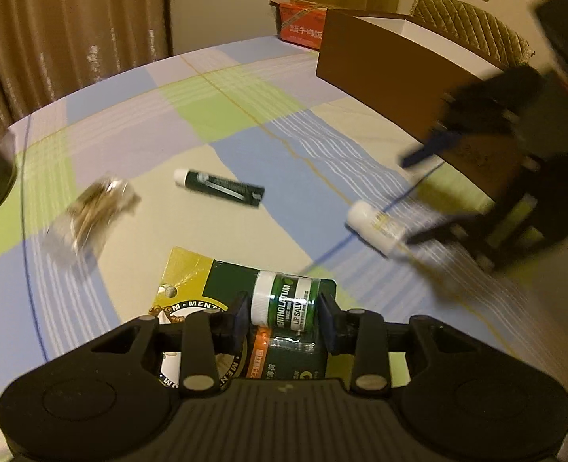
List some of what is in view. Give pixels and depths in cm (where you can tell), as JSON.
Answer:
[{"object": "checked desk", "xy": [252, 219], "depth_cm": 23.5}, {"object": "lip-balm pack", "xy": [284, 303], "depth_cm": 13.3}, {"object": "clear packet", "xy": [94, 208]}]

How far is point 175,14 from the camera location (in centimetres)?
92.6

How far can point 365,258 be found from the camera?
0.733ft

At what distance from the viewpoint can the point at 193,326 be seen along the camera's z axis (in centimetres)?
8.4

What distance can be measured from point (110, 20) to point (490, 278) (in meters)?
1.408

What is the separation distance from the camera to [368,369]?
6.4cm

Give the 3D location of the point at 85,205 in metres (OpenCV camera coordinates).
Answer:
(-0.156, -0.019, 0.194)

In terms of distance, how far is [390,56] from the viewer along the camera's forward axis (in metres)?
0.301

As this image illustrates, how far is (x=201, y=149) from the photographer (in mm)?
282

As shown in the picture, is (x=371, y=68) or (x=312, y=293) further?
(x=371, y=68)

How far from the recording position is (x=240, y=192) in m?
0.244

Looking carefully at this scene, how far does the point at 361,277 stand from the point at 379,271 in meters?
0.016

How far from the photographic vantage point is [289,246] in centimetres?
22.3

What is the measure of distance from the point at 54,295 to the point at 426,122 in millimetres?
419

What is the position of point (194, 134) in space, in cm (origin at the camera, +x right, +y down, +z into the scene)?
(-9.6, -10.3, 29.5)

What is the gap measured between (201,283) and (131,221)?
0.110m

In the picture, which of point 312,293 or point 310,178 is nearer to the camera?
point 312,293

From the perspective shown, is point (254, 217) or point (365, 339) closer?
point (365, 339)
